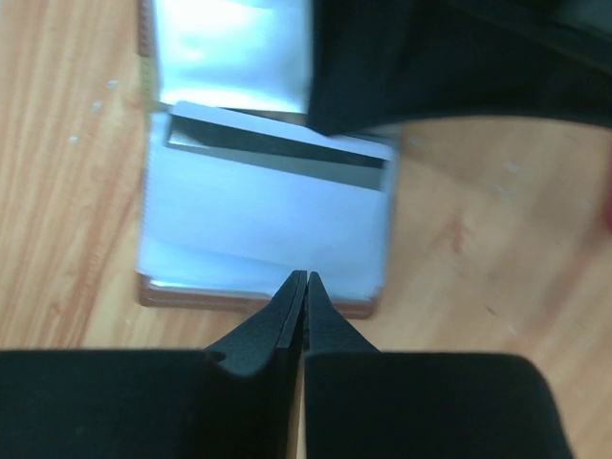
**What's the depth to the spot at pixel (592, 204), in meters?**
0.181

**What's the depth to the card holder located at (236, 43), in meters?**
0.154

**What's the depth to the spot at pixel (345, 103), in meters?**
0.138

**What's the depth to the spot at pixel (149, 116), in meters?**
0.166

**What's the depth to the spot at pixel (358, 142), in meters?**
0.165

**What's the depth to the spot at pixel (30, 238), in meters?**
0.180

